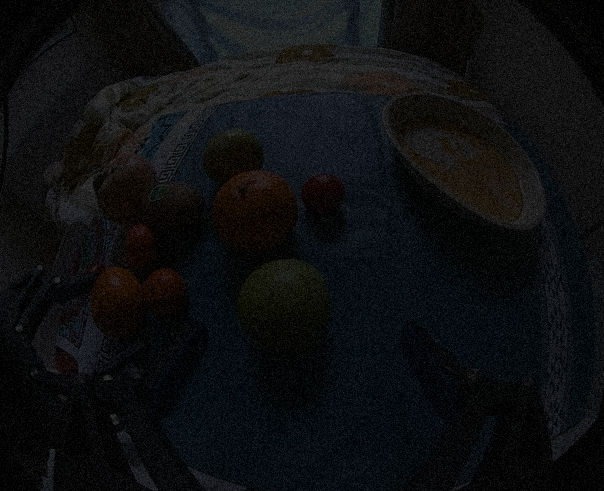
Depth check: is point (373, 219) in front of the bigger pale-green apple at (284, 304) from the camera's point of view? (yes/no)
No
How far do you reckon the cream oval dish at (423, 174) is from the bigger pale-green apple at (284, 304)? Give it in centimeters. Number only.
13.4
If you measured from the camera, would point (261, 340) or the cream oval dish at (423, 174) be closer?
point (261, 340)
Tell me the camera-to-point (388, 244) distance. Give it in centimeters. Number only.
16.5
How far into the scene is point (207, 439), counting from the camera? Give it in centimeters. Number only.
11.7
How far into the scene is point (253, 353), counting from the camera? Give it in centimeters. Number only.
14.3
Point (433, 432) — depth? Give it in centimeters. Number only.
10.4
